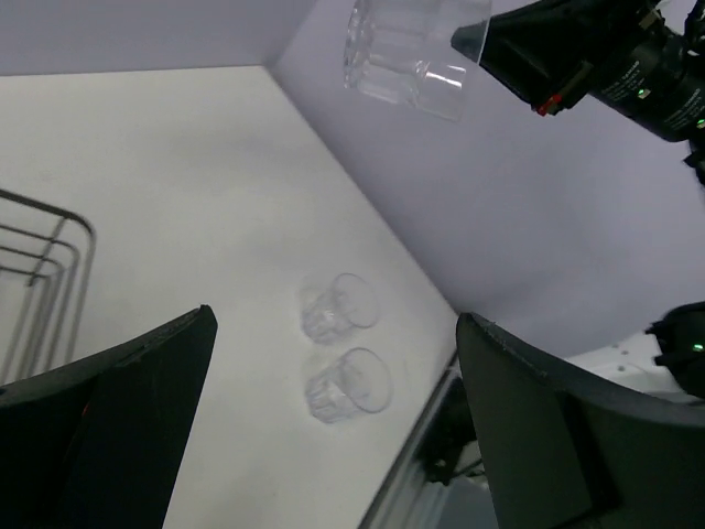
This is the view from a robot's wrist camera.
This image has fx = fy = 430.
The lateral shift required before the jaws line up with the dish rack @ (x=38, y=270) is 0.309 meters to the left.
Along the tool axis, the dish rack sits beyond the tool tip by 0.183 meters.
